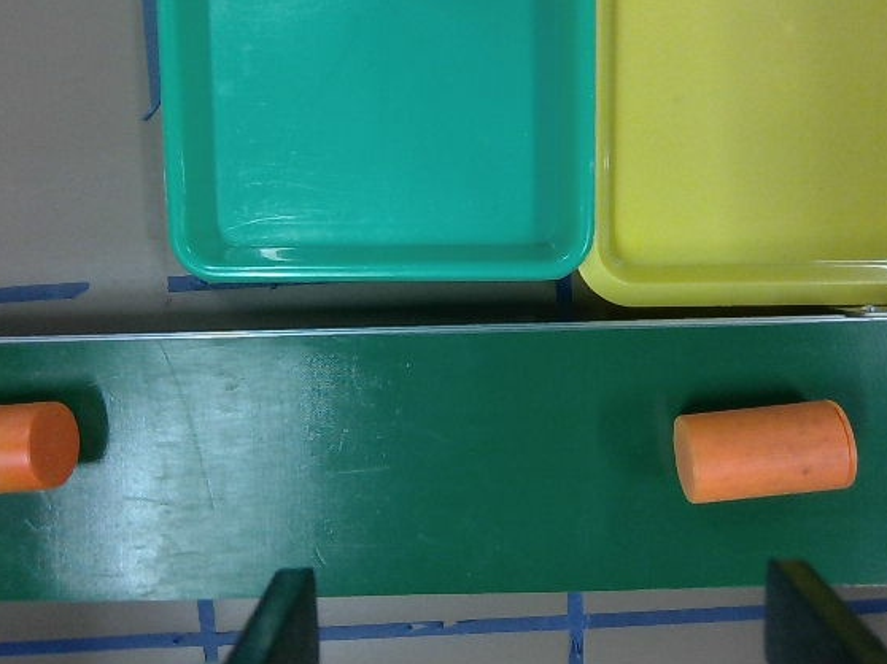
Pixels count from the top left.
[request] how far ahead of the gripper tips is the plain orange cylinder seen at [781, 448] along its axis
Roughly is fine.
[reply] About 0.22 metres
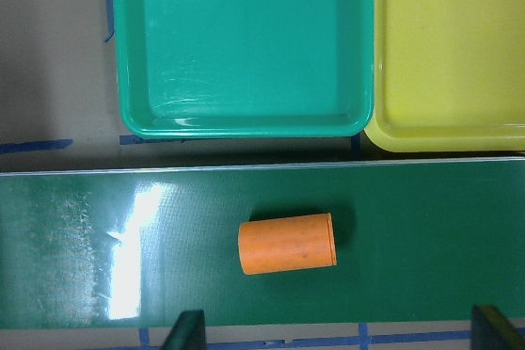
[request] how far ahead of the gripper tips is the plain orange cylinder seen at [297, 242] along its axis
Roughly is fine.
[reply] About 0.21 metres
